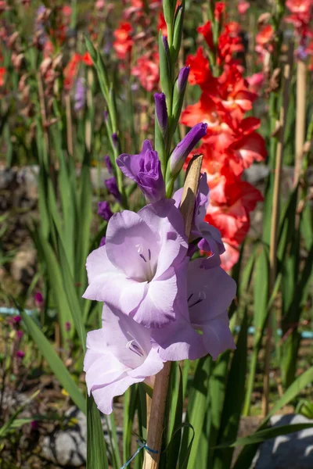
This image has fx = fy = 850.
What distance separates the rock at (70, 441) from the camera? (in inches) 54.3
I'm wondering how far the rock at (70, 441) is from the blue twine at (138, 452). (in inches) 21.3
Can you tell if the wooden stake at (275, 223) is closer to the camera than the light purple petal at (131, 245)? No
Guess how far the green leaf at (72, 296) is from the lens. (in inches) 40.4
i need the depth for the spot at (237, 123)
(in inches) 47.0
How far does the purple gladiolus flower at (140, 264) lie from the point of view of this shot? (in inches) 31.2
